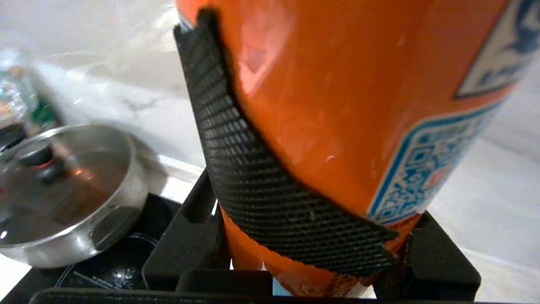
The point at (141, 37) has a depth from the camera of 381 mm.
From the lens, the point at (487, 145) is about 321 mm away.
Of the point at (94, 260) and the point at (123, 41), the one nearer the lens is the point at (123, 41).
